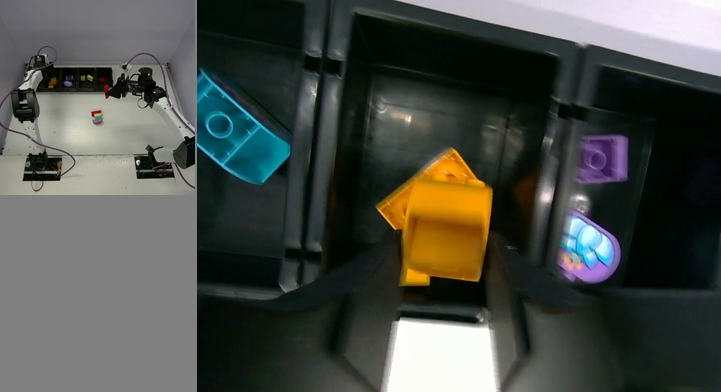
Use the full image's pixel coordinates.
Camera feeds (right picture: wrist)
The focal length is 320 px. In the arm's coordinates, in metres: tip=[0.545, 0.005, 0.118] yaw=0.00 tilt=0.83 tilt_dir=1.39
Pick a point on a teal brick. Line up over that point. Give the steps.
Teal brick: pixel (238, 139)
Spot straight below the gripper: (444, 236)
Gap right in the picture ≈ -0.107 m
Gap up in the picture ≈ 0.048 m
Picture right, in the arm's axes = (cos(yaw), sin(yaw)) = (cos(0.00), sin(0.00)) = (1.000, 0.000)
Picture up, in the arm's axes = (-sin(yaw), cos(yaw)) = (0.000, 1.000)
Move = gap right × picture right + gap up × picture up = -0.107 × (1.000, 0.000) + 0.048 × (0.000, 1.000) = (-0.107, 0.048) m
Goal = tip + move = (0.545, 0.005) + (-0.107, 0.048) = (0.438, 0.053) m
Length of the move = √((-0.107)² + 0.048²) = 0.117 m
Lined up before the move (within 0.02 m)? 0.117 ≥ 0.02, so no
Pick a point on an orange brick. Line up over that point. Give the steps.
Orange brick: pixel (445, 229)
Spot straight below the gripper: (444, 236)
Gap right in the picture ≈ -0.003 m
Gap up in the picture ≈ 0.007 m
Picture right, in the arm's axes = (cos(yaw), sin(yaw)) = (cos(0.00), sin(0.00)) = (1.000, 0.000)
Picture up, in the arm's axes = (-sin(yaw), cos(yaw)) = (0.000, 1.000)
Move = gap right × picture right + gap up × picture up = -0.003 × (1.000, 0.000) + 0.007 × (0.000, 1.000) = (-0.003, 0.007) m
Goal = tip + move = (0.545, 0.005) + (-0.003, 0.007) = (0.542, 0.012) m
Length of the move = √((-0.003)² + 0.007²) = 0.008 m
Lined up before the move (within 0.02 m)? 0.008 < 0.02, so yes
